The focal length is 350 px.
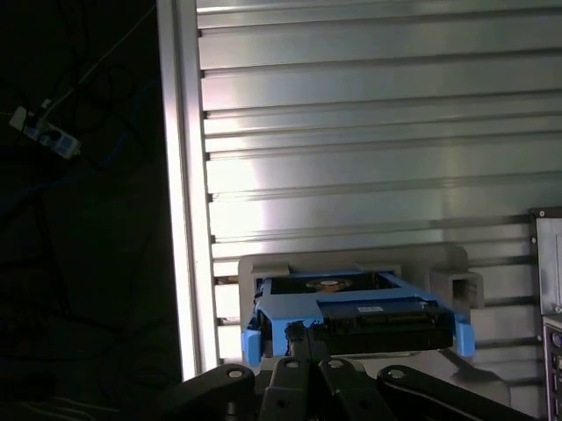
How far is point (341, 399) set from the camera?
0.297ft

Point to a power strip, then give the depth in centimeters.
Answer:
[43, 132], 109.4 centimeters

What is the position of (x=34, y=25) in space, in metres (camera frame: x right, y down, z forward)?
(-0.810, -0.622, 1.131)

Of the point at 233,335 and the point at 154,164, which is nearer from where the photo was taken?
the point at 233,335

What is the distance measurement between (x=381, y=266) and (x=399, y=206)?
61 mm

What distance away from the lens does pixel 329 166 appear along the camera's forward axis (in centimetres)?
33.1

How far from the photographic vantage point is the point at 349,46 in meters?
0.330

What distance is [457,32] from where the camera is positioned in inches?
13.02

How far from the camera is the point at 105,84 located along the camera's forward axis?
3.738 ft

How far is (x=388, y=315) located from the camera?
18.3 centimetres

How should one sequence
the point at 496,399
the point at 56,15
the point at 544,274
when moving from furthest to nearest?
the point at 56,15 → the point at 544,274 → the point at 496,399

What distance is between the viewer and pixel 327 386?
10.1 centimetres

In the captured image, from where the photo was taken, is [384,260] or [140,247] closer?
[384,260]

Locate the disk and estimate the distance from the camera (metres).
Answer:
[369,317], 0.183 metres

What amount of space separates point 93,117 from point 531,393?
1.275 meters

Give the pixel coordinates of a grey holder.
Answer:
[352, 260]

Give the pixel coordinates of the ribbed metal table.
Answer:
[369, 132]

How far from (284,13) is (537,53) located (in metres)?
0.248

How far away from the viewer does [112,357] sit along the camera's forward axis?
114.1 centimetres

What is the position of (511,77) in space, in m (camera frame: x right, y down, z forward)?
(0.223, -0.133, 0.332)

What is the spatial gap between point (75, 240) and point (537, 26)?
1.248 m
